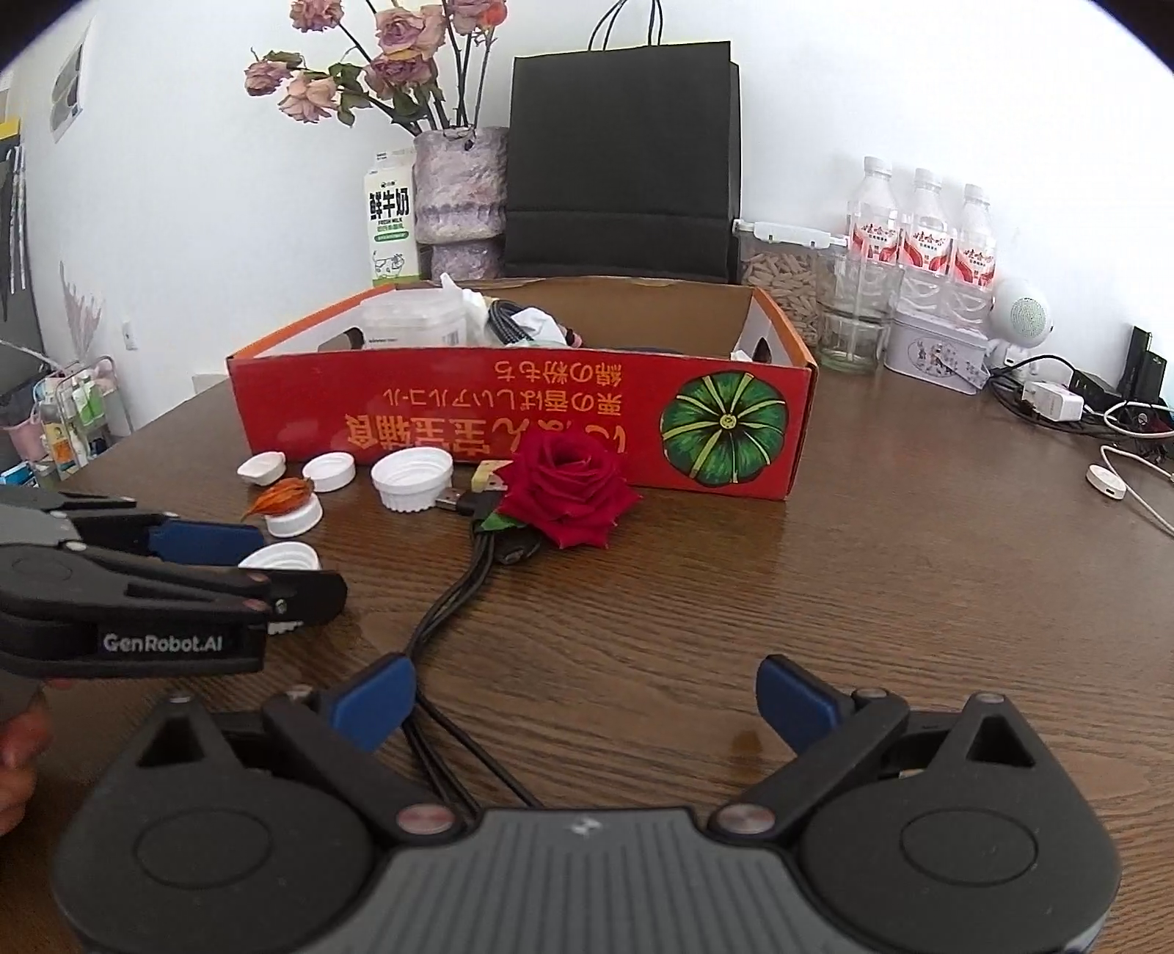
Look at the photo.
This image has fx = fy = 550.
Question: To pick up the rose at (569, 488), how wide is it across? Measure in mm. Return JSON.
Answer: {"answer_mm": 51}

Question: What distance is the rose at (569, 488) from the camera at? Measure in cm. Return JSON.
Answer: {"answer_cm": 22}

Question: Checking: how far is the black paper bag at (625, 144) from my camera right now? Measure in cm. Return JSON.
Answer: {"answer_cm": 47}

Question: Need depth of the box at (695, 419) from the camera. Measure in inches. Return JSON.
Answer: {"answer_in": 10}

